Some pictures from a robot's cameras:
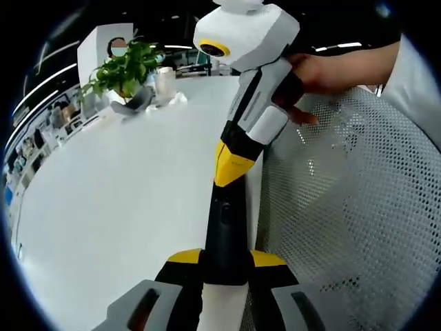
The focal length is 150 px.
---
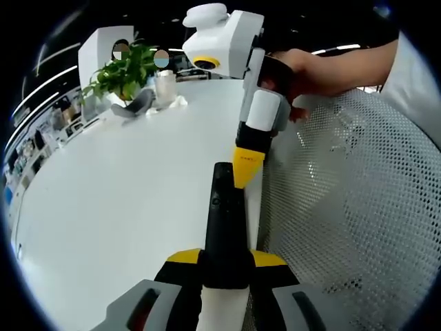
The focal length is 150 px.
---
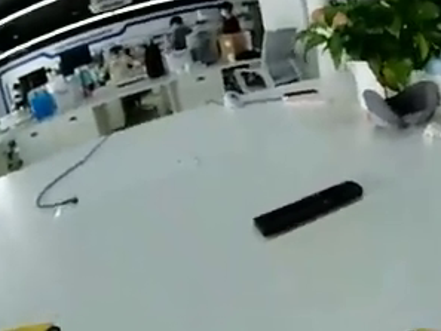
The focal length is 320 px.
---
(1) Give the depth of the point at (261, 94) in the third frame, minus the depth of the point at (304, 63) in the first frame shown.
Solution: 102.7 cm
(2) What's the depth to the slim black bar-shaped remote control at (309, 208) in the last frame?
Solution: 37.9 cm
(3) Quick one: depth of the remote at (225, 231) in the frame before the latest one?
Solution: 12.4 cm
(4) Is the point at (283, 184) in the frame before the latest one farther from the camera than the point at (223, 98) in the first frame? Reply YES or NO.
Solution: NO
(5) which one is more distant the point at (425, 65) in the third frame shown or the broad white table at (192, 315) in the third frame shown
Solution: the point at (425, 65) in the third frame shown
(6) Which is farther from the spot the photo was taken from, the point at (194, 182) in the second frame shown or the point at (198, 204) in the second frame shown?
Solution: the point at (194, 182) in the second frame shown
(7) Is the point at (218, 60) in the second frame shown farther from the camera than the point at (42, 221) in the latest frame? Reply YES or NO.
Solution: NO
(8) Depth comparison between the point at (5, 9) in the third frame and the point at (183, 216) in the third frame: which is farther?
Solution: the point at (5, 9) in the third frame
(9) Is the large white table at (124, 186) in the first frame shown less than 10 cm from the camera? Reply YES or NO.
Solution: NO
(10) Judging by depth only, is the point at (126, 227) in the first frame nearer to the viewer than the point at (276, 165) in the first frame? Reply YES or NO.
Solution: YES
